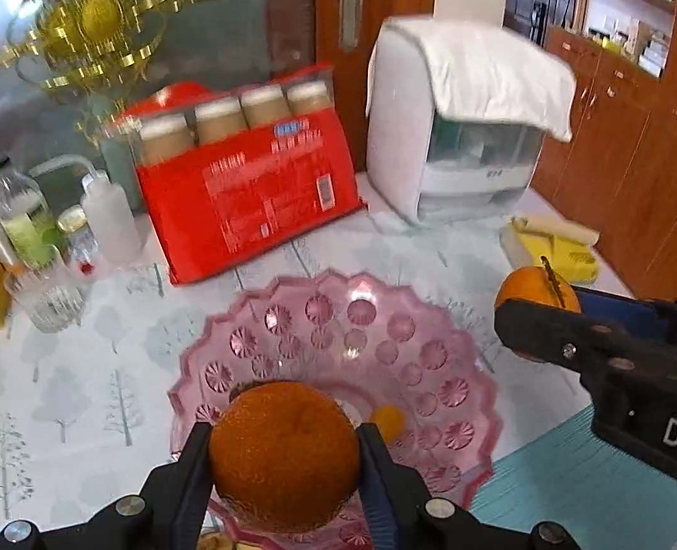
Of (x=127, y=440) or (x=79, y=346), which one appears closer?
(x=127, y=440)

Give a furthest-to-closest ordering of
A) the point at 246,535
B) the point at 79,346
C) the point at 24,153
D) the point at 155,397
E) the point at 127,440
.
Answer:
1. the point at 24,153
2. the point at 79,346
3. the point at 155,397
4. the point at 127,440
5. the point at 246,535

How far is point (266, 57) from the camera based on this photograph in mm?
530

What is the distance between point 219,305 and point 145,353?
103 millimetres

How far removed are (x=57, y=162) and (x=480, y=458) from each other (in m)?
0.537

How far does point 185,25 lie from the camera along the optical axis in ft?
1.421

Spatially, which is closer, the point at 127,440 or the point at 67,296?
the point at 127,440

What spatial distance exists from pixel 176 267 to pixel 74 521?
11.98 inches

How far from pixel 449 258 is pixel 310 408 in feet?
1.517

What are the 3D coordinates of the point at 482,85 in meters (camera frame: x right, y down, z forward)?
(0.178, -0.231, 0.408)

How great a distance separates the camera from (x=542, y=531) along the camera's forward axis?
0.208 ft

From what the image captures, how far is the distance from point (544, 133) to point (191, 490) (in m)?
0.632

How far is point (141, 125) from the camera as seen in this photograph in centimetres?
36.4

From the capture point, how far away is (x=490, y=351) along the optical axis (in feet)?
1.389

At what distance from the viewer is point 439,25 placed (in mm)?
393

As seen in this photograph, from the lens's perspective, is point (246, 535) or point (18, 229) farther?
point (18, 229)

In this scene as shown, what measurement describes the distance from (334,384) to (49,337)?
14.05 inches

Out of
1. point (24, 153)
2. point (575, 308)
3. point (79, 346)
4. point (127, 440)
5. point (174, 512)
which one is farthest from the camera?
point (24, 153)

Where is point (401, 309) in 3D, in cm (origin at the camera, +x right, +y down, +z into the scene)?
(6.3, 3.3, 38.5)

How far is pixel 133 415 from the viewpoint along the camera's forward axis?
1.077 ft

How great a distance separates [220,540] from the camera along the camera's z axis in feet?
0.787

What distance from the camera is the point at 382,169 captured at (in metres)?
0.569

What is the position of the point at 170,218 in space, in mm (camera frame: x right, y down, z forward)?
(-181, -67, 399)
